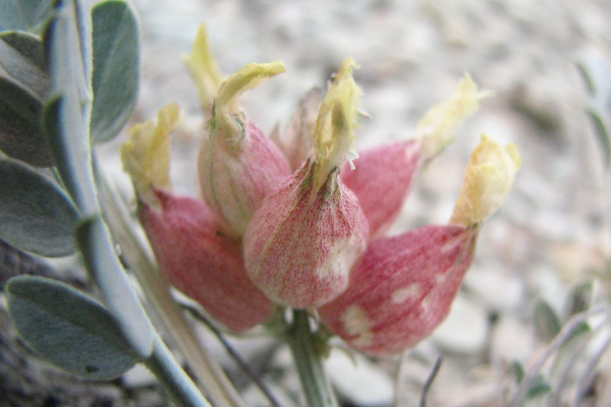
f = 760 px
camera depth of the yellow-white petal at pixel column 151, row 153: 7.9 cm
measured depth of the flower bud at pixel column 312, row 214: 7.1 cm
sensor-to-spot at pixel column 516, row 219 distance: 14.6 cm
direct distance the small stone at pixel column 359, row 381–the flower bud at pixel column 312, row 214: 4.3 cm
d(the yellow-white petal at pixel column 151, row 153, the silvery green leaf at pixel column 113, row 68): 0.9 cm
